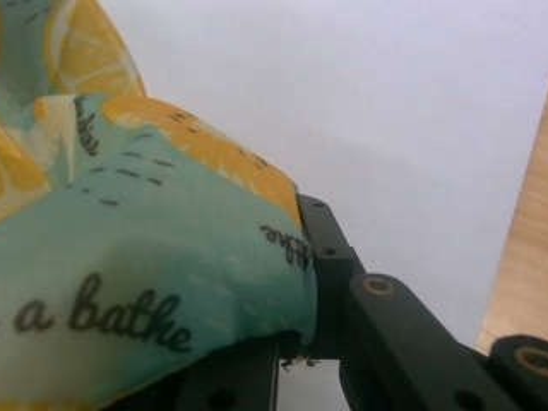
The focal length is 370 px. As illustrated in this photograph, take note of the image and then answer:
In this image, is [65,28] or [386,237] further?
[386,237]

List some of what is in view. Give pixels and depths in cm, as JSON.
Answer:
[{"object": "printed bag", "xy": [95, 283], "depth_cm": 4.7}]

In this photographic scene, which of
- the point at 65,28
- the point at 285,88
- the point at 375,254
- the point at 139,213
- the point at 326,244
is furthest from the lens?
the point at 285,88

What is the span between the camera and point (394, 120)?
0.19m

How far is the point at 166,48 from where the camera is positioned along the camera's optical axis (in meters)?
0.21

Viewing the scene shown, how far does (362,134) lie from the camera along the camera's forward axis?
187 millimetres

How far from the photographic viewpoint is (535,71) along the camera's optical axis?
0.20 meters

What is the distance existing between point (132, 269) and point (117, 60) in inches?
4.89

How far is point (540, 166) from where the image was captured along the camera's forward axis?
19.7 cm

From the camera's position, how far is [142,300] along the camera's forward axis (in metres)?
0.05

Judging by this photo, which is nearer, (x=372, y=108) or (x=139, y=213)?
(x=139, y=213)

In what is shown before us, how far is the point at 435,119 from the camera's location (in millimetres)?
189

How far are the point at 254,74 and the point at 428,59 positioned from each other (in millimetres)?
94

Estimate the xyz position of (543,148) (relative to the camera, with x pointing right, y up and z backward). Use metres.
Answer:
(0.142, 0.030, -0.200)

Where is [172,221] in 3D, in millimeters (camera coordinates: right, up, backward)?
(-15, -2, -56)

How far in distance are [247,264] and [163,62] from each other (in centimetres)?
17.7

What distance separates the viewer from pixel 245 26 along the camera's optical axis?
0.21 m

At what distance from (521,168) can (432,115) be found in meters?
0.05
